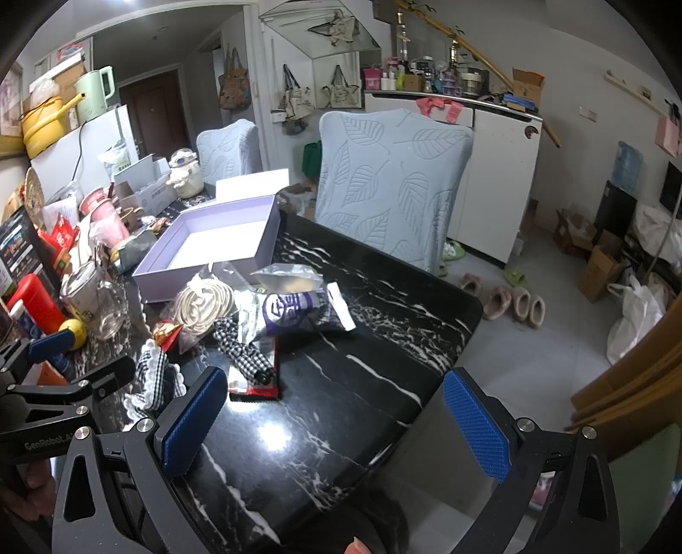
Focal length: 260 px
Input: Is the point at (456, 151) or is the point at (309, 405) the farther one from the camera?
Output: The point at (456, 151).
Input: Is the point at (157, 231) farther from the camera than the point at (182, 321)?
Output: Yes.
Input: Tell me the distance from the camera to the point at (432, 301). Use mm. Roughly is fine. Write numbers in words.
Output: Three hundred twenty-seven millimetres.
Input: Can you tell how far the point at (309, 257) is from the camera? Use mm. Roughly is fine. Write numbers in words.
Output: Four hundred sixteen millimetres.
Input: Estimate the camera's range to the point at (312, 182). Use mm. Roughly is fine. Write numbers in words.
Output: Two thousand two hundred forty-eight millimetres.
